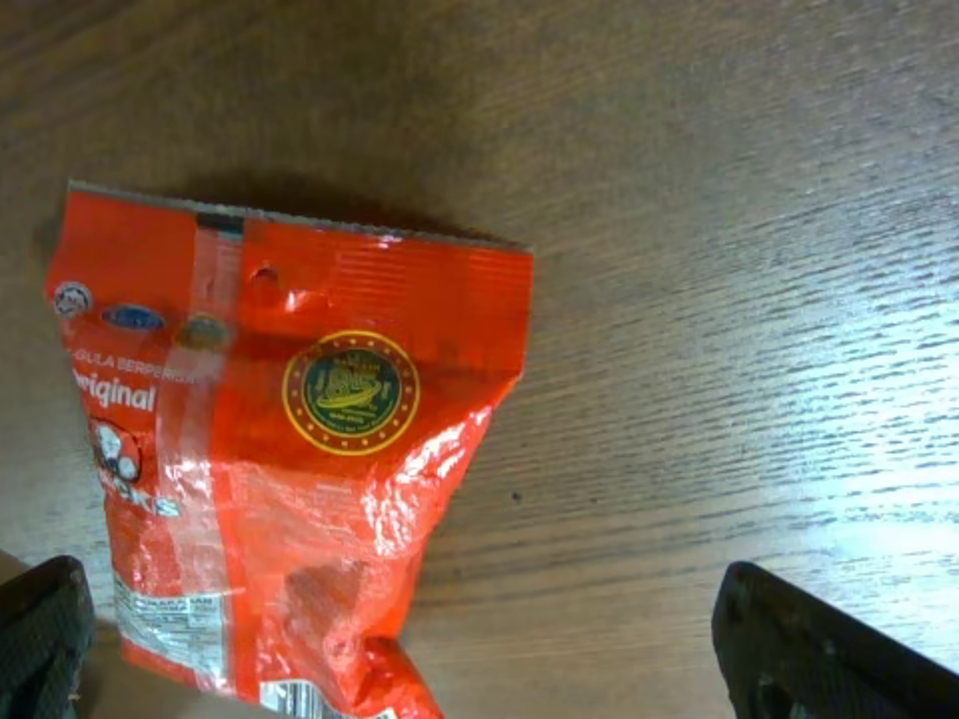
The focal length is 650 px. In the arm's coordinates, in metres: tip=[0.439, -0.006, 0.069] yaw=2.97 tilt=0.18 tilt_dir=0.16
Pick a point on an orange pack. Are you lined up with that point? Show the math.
Orange pack: at (296, 348)
Where the gripper would land: (440, 416)
Gap right in the image: about -0.032 m
Gap up in the image: about 0.011 m
Image right, in the arm's axes = (cos(yaw), sin(yaw)) = (cos(2.97), sin(2.97)) = (-0.985, 0.171)
Image up, in the arm's axes = (-sin(yaw), cos(yaw)) = (-0.171, -0.985)
Move = gap right * image right + gap up * image up = -0.032 * (-0.985, 0.171) + 0.011 * (-0.171, -0.985) = (0.030, -0.016) m
Target = tip + move = (0.439, -0.006) + (0.030, -0.016) = (0.469, -0.022) m
Length of the move = sqrt(0.030^2 + (-0.016)^2) = 0.034 m
Lined up (within 0.02 m)? 0.034 >= 0.02, so no
